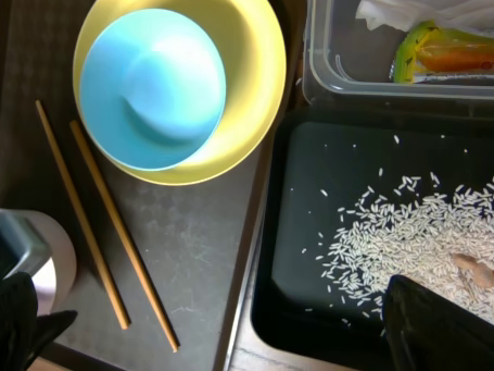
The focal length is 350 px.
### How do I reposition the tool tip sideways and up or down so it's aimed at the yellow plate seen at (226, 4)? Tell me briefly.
Translate 1.6 centimetres right and 7.9 centimetres up.

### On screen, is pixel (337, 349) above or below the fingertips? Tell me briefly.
In the picture, pixel (337, 349) is below the fingertips.

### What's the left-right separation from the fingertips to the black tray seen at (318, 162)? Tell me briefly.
About 9.0 centimetres right, I think.

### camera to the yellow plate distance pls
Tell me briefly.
28.5 centimetres.

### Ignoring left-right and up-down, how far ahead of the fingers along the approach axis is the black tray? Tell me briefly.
19.2 centimetres from the fingertips.

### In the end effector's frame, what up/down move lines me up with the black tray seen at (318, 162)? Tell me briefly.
Shift 3.7 centimetres down.

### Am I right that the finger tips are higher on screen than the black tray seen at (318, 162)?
No.

